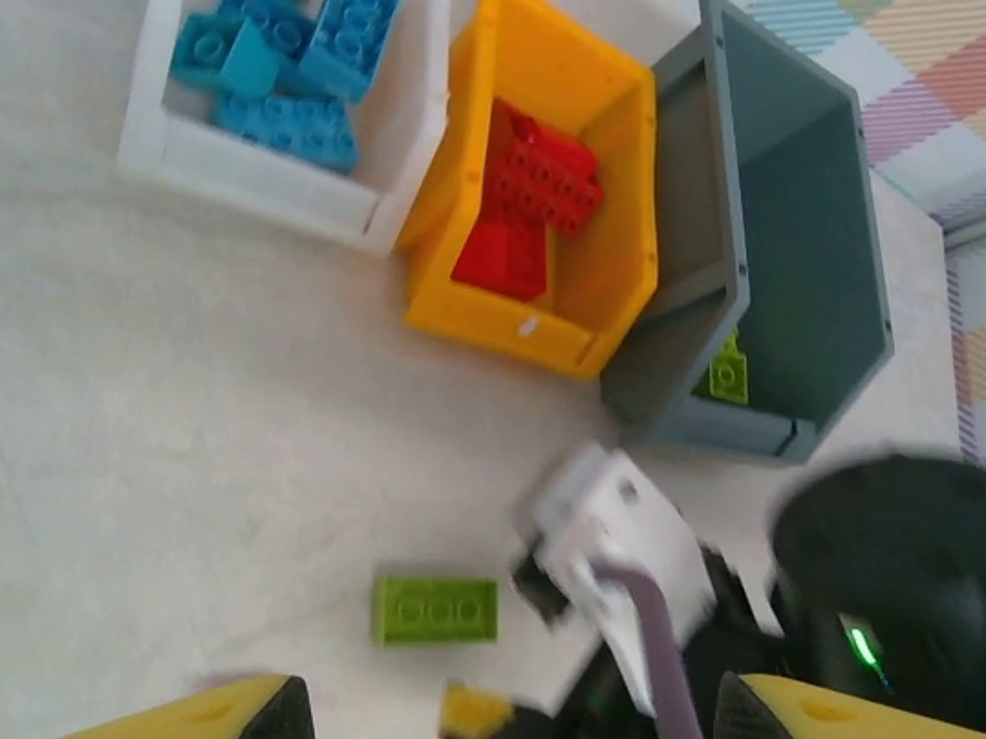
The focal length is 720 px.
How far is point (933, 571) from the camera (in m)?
0.153
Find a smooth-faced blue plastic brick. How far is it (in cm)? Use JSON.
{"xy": [342, 55], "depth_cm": 33.0}
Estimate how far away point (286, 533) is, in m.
0.323
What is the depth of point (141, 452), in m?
0.295
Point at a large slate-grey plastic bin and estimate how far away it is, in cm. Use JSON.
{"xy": [765, 200], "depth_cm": 51.9}
